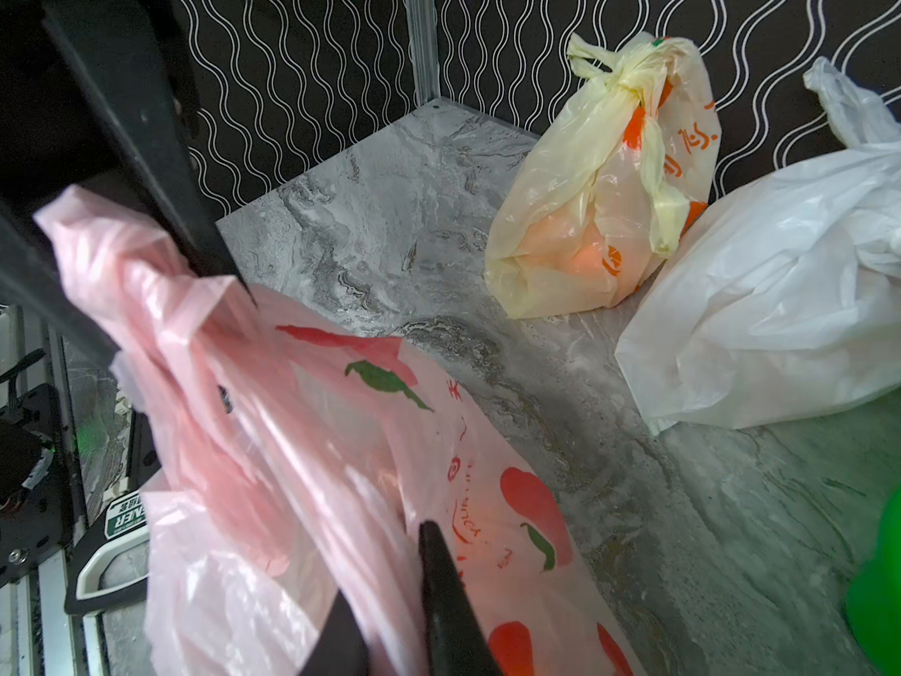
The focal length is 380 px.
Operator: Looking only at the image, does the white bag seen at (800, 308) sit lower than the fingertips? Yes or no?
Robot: no
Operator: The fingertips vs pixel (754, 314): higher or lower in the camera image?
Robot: lower
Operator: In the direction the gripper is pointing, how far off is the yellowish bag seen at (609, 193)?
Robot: roughly 271 millimeters
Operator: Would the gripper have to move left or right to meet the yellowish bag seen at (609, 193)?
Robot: right
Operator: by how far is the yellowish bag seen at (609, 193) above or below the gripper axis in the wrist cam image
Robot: 43 millimeters up
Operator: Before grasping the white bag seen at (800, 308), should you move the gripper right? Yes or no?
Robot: yes
